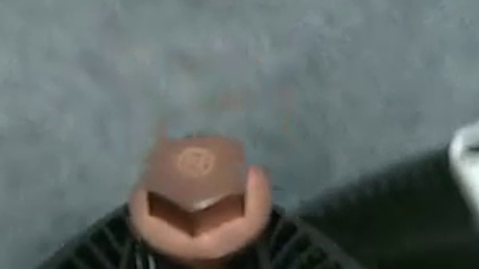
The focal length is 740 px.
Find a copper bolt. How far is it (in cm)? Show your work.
Location: (199, 192)
Endpoints: (131, 208), (243, 248)
Apparent span = √((243 − 131)² + (248 − 208)²) = 119 px
Actual span ≈ 1.8 cm
Distance from the camera = focal length × actual span ÷ apparent span = 740 × 1.8 ÷ 119 = 11.2 cm
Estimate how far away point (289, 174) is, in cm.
28.6
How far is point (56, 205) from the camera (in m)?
0.241
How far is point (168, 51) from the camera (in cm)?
28.9
